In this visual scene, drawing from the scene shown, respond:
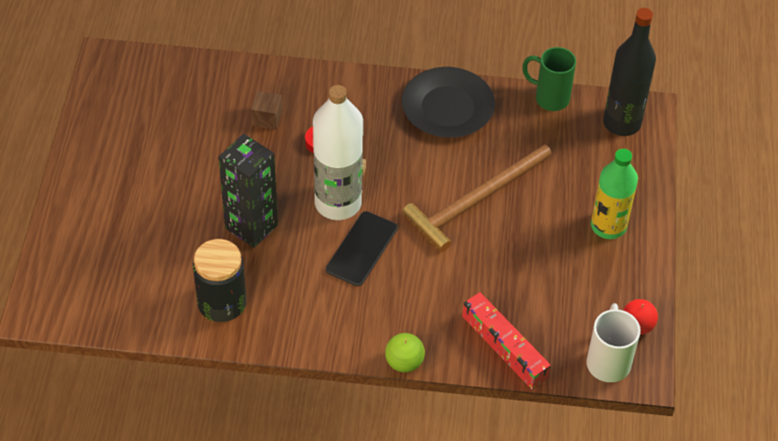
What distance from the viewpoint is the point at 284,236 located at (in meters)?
3.101

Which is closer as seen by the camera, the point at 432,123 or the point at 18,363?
the point at 432,123

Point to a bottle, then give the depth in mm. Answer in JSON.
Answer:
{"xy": [338, 156], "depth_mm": 2977}

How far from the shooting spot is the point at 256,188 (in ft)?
9.717

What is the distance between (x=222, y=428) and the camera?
12.518ft

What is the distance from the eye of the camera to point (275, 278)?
9.989ft

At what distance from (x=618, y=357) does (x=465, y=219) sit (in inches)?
17.16

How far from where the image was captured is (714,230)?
4.183m

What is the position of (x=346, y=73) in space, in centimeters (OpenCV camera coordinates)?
(-8.5, -29.3, 334.5)

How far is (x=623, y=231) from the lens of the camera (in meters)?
3.114

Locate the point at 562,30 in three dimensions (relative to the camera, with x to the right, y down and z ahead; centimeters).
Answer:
(47.3, -51.5, 457.5)

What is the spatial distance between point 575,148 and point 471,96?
9.23 inches

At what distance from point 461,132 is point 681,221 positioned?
1136mm

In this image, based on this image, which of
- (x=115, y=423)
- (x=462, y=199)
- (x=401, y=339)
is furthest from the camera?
(x=115, y=423)

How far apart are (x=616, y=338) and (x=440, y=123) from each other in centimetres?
58.6

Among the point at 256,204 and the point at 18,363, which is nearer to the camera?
the point at 256,204

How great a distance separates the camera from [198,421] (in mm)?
3826

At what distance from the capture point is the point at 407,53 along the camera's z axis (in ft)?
14.803
